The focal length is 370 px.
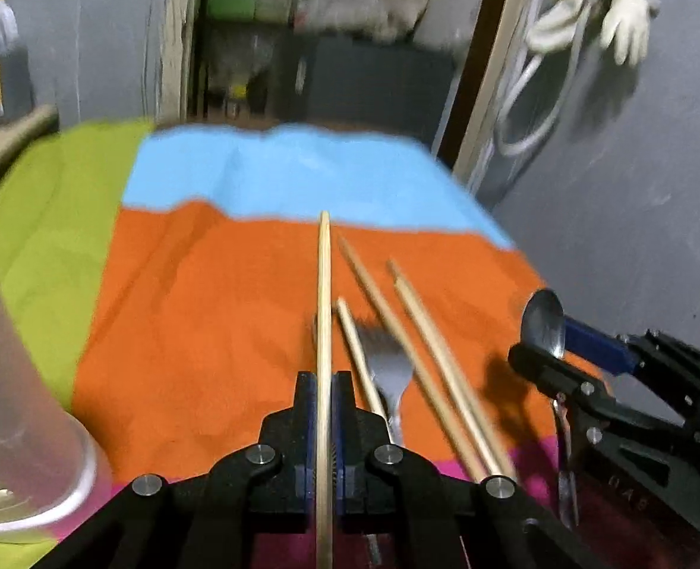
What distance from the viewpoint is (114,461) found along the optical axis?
0.122m

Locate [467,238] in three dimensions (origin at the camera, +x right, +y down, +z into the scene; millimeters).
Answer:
(105, -40, 311)

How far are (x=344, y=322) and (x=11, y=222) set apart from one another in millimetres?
266

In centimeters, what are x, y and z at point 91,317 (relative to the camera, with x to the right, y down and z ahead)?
(-14.5, 1.9, 16.8)

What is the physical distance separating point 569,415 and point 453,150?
2.939 feet

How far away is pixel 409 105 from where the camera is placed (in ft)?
3.566

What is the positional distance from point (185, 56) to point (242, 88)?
1.190 m

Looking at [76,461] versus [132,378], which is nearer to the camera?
[76,461]

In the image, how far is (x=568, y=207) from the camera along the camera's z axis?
0.721 m

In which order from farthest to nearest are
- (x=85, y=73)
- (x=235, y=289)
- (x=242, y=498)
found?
(x=85, y=73) → (x=235, y=289) → (x=242, y=498)

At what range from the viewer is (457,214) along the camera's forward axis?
1.103ft

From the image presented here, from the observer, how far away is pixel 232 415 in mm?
153

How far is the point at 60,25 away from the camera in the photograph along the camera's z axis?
35.1cm

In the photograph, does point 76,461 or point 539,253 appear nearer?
point 76,461

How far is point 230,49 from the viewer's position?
1462mm

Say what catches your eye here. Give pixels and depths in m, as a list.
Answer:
- orange cloth [199, 333]: 0.180 m
- spoon [544, 318]: 0.171 m
- fork [392, 372]: 0.179 m
- long wooden chopstick [325, 304]: 0.137 m

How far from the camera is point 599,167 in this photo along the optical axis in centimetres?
62.5

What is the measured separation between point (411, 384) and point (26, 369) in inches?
6.87
